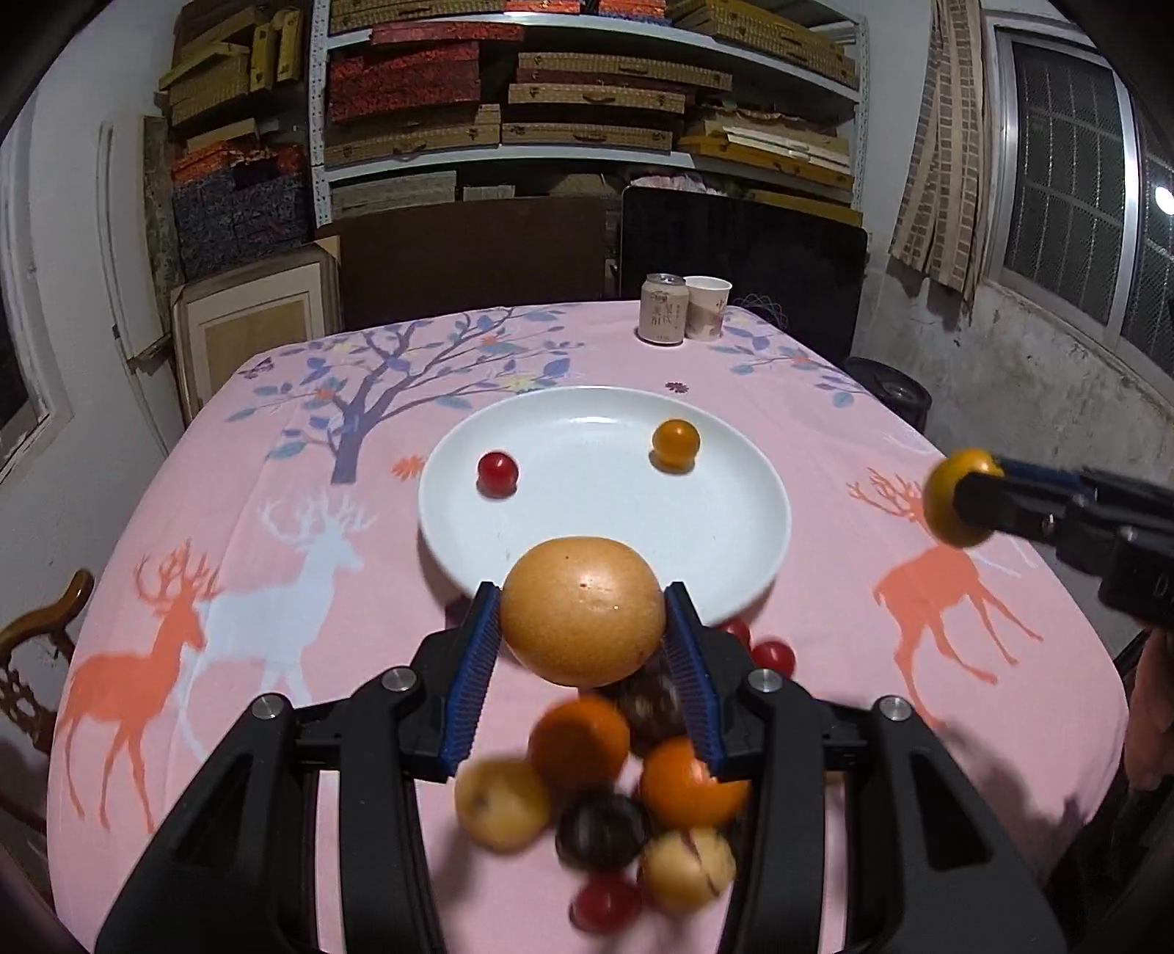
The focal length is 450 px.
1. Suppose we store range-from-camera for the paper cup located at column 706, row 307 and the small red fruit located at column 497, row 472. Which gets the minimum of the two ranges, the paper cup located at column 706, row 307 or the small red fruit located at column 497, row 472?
the small red fruit
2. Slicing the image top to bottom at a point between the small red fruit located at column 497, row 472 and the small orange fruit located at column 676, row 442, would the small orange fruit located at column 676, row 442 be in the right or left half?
right
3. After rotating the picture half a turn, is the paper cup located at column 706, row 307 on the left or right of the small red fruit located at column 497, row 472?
left
